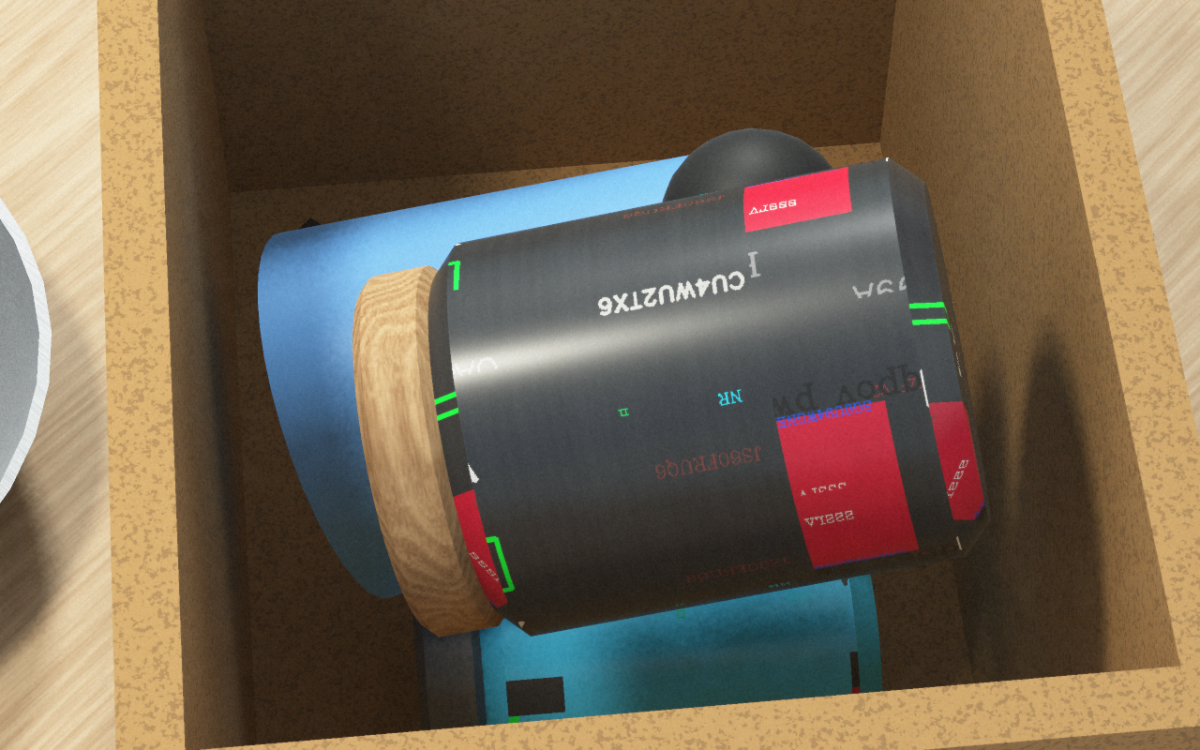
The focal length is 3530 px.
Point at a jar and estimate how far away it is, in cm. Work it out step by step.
Location: (670, 406)
Edge pixels: (366, 463), (961, 350)
Size in pixels = sqrt((961 - 366)^2 + (463 - 350)^2) = 606 px
Physical size: about 11.4 cm
Distance from the camera = focal length * physical size / size in pixels = 3530 * 11.4 / 606 = 66.4 cm
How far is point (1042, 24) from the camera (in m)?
0.707
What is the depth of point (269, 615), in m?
0.877
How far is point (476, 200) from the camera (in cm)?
78.9
